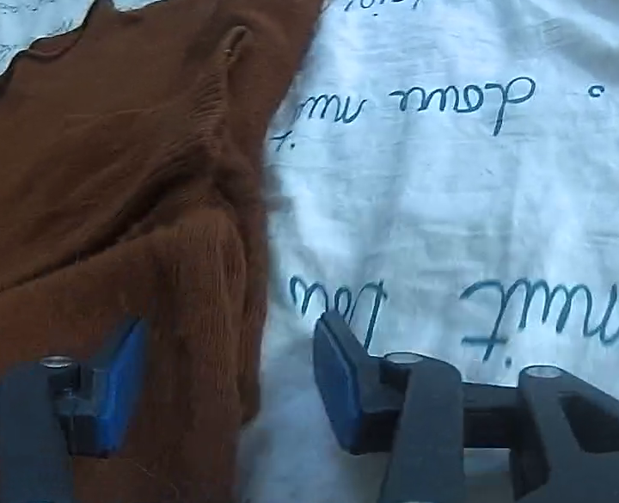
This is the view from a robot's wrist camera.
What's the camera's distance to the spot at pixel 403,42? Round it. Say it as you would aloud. twenty-one centimetres
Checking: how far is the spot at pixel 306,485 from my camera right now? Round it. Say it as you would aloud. fourteen centimetres
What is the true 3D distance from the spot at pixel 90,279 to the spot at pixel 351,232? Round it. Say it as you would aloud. seven centimetres
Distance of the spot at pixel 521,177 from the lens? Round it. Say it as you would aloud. sixteen centimetres
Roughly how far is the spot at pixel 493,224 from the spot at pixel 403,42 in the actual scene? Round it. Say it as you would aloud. nine centimetres
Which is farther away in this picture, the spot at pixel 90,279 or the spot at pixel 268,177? the spot at pixel 268,177
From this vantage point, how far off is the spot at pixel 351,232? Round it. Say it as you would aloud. eighteen centimetres
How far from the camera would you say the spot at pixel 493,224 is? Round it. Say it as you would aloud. fifteen centimetres
